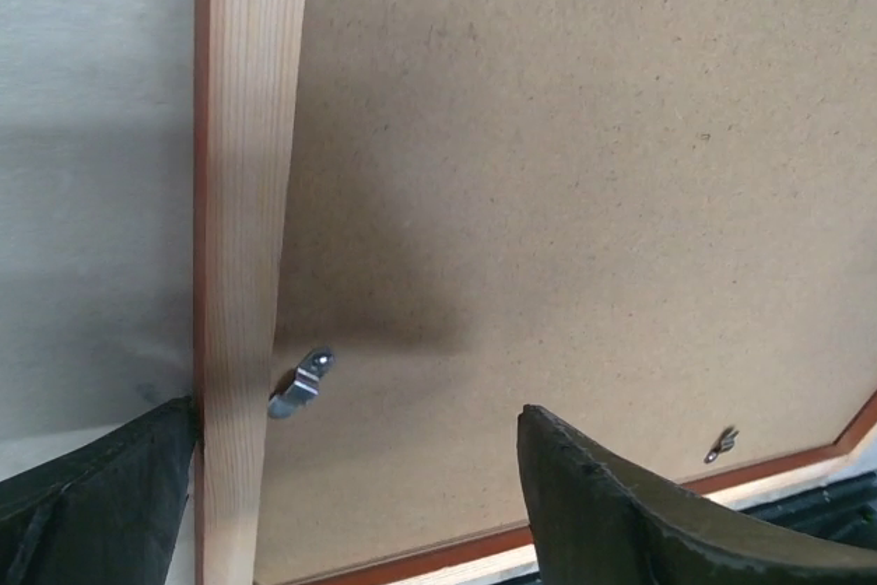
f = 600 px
Prompt: Say whether the arm needs to shift left or right to align with the small metal clip at x=723, y=445.
Response: right

Prompt: How far ahead of the fingertips, along the gripper's axis, is the small metal clip at x=723, y=445? (in cm)
Response: 5.6 cm

